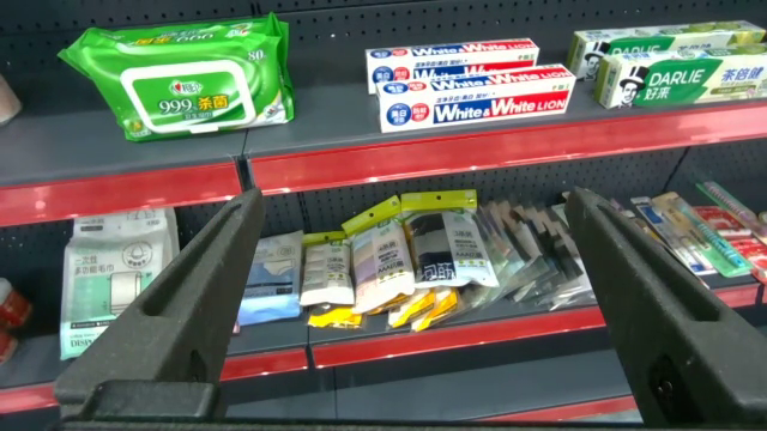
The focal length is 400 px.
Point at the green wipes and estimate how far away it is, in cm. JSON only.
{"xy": [180, 78], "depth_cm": 38.9}
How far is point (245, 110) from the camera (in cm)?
42.7
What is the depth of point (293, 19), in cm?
59.4
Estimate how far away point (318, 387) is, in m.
1.000
